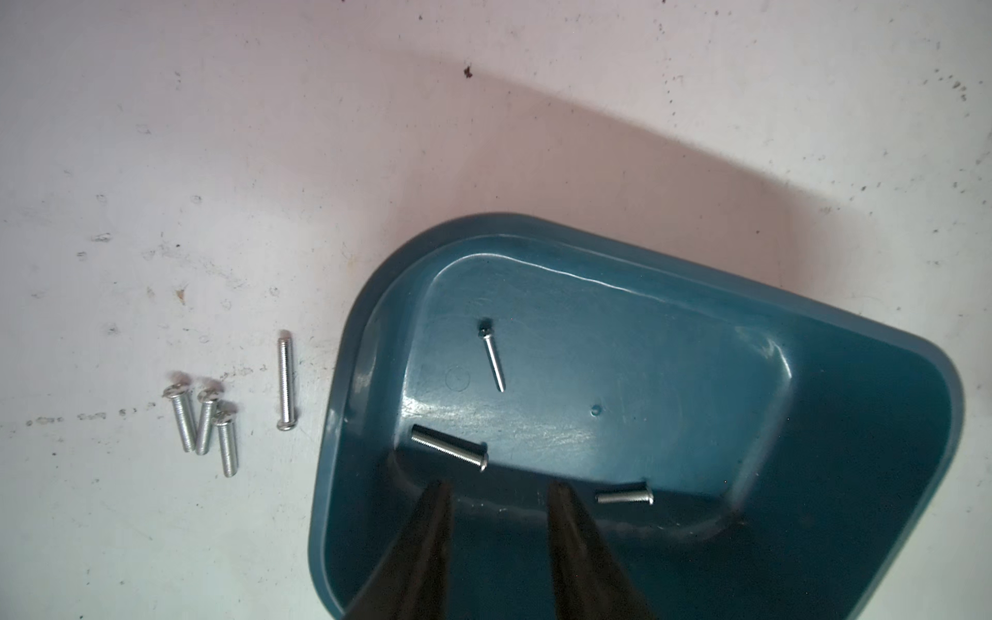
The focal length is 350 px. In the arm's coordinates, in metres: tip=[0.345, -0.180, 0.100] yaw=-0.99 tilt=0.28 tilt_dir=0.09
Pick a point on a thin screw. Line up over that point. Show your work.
Thin screw: pixel (493, 360)
Where the gripper would land: (474, 369)
Offset right in the image ~ 0.010 m
Offset up in the image ~ 0.004 m
Image right, in the arm's axes = (cos(yaw), sin(yaw)) = (cos(-0.99), sin(-0.99)) = (0.549, -0.836)
Image up, in the arm's axes = (-sin(yaw), cos(yaw)) = (0.836, 0.549)
Move = offset right * image right + offset up * image up = 0.010 * (0.549, -0.836) + 0.004 * (0.836, 0.549) = (0.009, -0.006) m
Target = tip + move = (0.345, -0.180) + (0.009, -0.006) = (0.354, -0.186) m
Length of the move = sqrt(0.009**2 + (-0.006)**2) = 0.011 m
Lined up to begin with (within 0.02 m)? 0.011 < 0.02, so yes
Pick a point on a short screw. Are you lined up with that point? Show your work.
Short screw: pixel (625, 497)
Where the gripper would land: (474, 369)
Offset right in the image ~ 0.088 m
Offset up in the image ~ -0.081 m
Image right, in the arm's axes = (cos(yaw), sin(yaw)) = (cos(-0.99), sin(-0.99)) = (0.549, -0.836)
Image up, in the arm's axes = (-sin(yaw), cos(yaw)) = (0.836, 0.549)
Move = offset right * image right + offset up * image up = 0.088 * (0.549, -0.836) + (-0.081) * (0.836, 0.549) = (-0.019, -0.118) m
Target = tip + move = (0.345, -0.180) + (-0.019, -0.118) = (0.326, -0.298) m
Length of the move = sqrt((-0.019)**2 + (-0.118)**2) = 0.120 m
Lined up (within 0.02 m)? 0.120 >= 0.02, so no
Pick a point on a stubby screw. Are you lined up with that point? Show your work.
Stubby screw: pixel (450, 450)
Where the gripper would land: (474, 369)
Offset right in the image ~ -0.014 m
Offset up in the image ~ -0.045 m
Image right, in the arm's axes = (cos(yaw), sin(yaw)) = (cos(-0.99), sin(-0.99)) = (0.549, -0.836)
Image up, in the arm's axes = (-sin(yaw), cos(yaw)) = (0.836, 0.549)
Move = offset right * image right + offset up * image up = -0.014 * (0.549, -0.836) + (-0.045) * (0.836, 0.549) = (-0.045, -0.013) m
Target = tip + move = (0.345, -0.180) + (-0.045, -0.013) = (0.300, -0.193) m
Length of the move = sqrt((-0.045)**2 + (-0.013)**2) = 0.047 m
Lined up (within 0.02 m)? 0.047 >= 0.02, so no
